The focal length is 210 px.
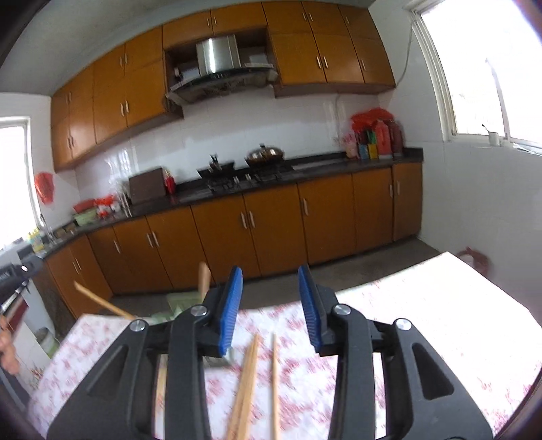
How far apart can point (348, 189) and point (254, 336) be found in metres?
1.300

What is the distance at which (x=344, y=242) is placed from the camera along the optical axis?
156.4 centimetres

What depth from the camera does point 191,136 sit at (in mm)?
1737

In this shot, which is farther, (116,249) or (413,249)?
(413,249)

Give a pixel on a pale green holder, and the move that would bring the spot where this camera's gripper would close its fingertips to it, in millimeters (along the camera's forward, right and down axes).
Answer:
(181, 303), offset (179, -151, 101)

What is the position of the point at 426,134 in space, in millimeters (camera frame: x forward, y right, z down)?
(1257, 1296, -723)

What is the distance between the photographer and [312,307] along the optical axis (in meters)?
0.082

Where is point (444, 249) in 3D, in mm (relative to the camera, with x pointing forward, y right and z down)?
(1307, 1497, 242)

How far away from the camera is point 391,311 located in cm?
35.4

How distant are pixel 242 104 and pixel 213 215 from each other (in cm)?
108.5

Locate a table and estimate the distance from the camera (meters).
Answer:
(423, 325), 0.287 meters

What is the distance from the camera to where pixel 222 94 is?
159.0 centimetres

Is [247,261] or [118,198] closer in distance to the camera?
[247,261]

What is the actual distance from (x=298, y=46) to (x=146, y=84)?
128.6 centimetres

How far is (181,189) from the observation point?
1.837 m

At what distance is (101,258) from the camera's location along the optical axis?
1.418 metres

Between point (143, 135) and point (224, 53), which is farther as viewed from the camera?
point (143, 135)

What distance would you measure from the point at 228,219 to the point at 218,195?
177 mm

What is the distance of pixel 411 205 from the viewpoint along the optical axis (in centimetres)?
151.4
